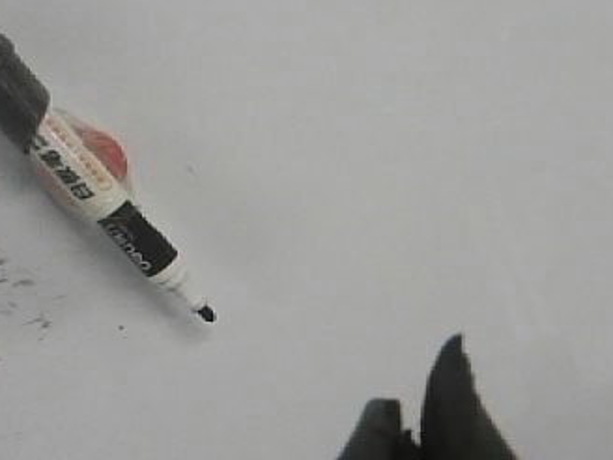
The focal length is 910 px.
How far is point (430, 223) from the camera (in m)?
0.391
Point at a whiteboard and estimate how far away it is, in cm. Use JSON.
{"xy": [589, 113], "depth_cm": 39.6}
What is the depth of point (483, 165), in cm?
39.0
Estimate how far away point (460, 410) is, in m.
0.110
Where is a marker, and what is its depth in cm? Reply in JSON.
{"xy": [79, 163], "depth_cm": 31.5}
